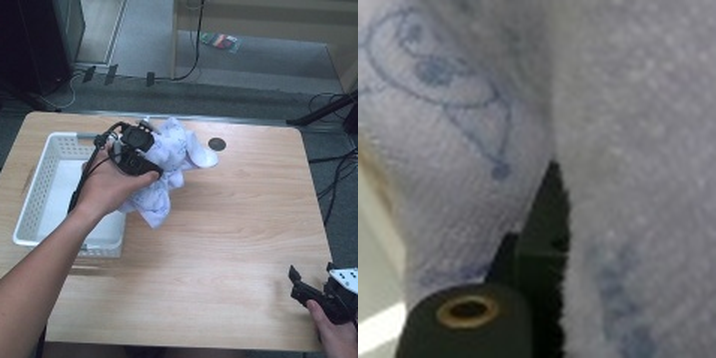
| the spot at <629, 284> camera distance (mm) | 65 |
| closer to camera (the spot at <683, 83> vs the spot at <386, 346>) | spot at <683, 83> |
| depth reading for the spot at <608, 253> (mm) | 66 |
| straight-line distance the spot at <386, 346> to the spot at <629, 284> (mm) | 192 |
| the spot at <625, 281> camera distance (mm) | 65 |
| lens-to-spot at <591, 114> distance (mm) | 66 |
